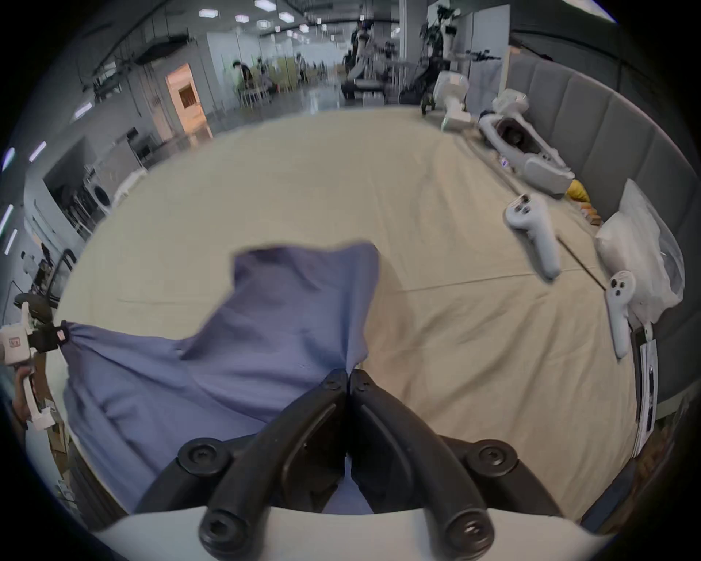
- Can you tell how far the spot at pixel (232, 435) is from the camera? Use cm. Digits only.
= 11.1
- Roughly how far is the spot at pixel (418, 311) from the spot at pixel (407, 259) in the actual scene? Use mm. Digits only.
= 58
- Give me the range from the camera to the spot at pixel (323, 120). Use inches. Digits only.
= 19.5
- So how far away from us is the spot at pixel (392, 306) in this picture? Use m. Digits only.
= 0.179
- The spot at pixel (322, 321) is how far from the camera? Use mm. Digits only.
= 154
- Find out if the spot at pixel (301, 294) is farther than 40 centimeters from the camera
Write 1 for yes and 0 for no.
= 0
